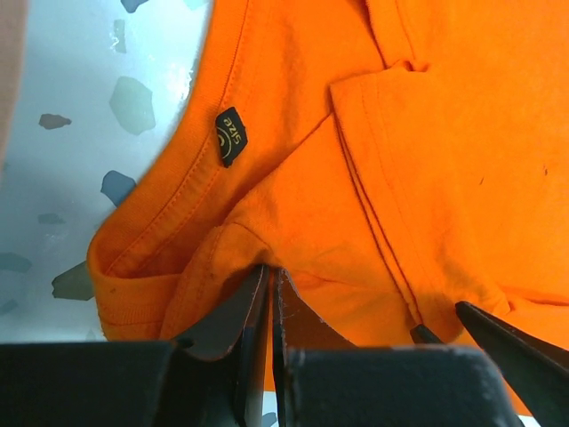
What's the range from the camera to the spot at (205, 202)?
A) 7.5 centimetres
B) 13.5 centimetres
B
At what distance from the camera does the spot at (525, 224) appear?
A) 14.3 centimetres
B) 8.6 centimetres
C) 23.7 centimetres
C
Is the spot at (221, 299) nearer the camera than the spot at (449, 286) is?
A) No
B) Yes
B
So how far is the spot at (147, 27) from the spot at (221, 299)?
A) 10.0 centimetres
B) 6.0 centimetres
A
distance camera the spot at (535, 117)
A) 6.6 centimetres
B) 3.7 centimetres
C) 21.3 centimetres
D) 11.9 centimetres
C
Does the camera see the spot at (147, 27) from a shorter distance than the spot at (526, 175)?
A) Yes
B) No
A
